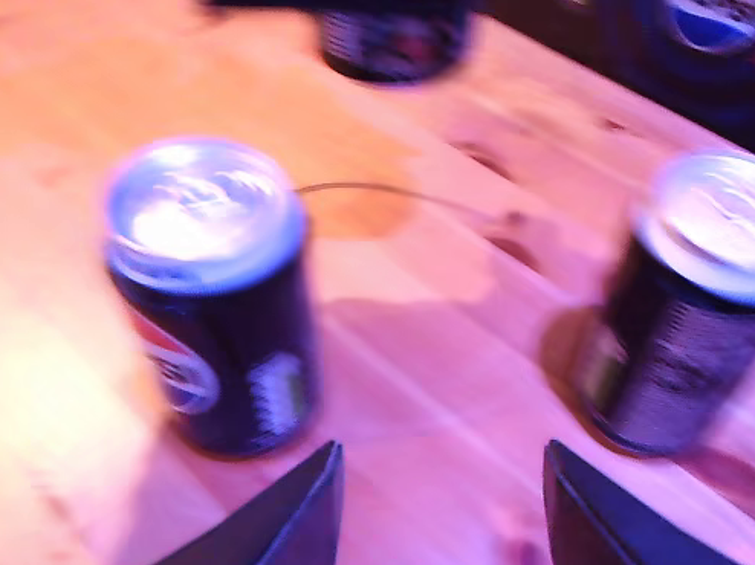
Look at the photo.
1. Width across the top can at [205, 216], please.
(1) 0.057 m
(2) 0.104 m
1
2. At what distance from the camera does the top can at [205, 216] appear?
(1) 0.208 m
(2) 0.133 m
1
